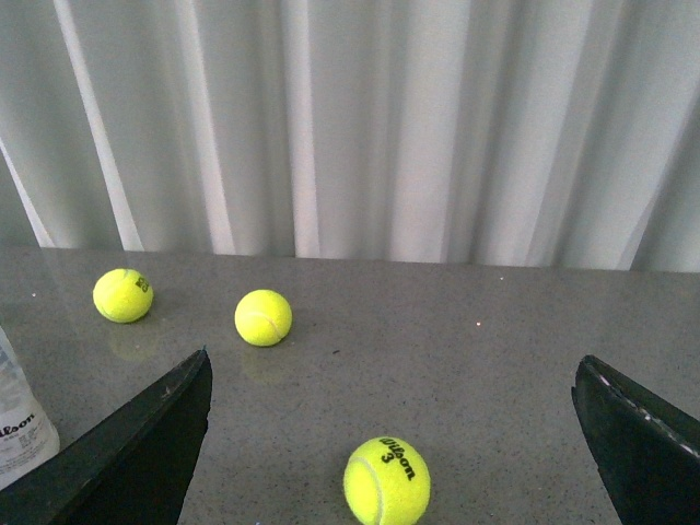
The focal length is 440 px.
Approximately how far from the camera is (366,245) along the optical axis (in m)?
0.733

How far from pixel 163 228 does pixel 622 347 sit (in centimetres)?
69.8

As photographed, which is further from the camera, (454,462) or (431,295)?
(431,295)

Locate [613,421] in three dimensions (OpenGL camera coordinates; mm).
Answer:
(52, -30, -85)

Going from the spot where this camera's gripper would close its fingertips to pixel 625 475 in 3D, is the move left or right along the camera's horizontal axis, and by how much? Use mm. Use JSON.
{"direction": "right", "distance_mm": 45}

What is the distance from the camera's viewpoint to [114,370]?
19.29 inches

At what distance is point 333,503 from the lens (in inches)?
14.18

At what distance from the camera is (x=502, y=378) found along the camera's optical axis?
488 mm

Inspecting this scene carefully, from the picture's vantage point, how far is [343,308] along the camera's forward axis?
0.599 m

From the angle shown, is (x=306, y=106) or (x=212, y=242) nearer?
(x=306, y=106)

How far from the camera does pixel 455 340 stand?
54.5 centimetres

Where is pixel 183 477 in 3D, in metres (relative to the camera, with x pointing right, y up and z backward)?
(-0.034, -0.042, -0.087)

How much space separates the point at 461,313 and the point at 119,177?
0.538 m

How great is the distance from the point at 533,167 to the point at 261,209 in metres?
0.418

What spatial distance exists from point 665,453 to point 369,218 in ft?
2.114

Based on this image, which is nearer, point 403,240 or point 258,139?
point 258,139

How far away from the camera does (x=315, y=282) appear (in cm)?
65.7

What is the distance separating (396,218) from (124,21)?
458mm

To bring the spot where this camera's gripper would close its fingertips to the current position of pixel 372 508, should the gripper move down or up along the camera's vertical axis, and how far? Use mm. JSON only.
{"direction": "down", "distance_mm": 150}

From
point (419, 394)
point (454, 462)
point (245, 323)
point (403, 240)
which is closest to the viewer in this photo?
point (454, 462)

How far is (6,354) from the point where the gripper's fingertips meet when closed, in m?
0.338

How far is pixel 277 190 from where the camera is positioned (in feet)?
2.268

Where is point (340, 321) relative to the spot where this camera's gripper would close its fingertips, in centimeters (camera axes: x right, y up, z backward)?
(-2.1, -4.8, -47.6)

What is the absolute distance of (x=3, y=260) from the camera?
684 millimetres

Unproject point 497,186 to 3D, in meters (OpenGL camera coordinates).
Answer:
(0.226, 0.126, -0.671)

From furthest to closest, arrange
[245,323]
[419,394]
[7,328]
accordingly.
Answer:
[7,328] > [245,323] > [419,394]

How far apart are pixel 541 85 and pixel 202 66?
17.62 inches
